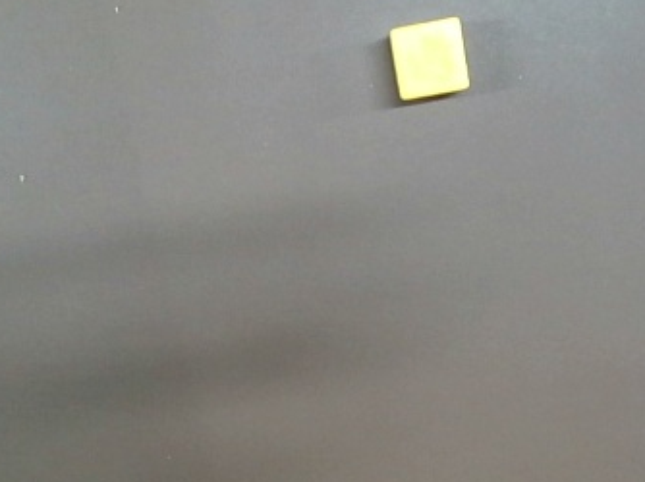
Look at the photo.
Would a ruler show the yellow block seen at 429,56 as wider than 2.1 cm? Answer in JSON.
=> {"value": true}
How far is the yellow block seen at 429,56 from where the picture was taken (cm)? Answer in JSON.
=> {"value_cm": 52.3}
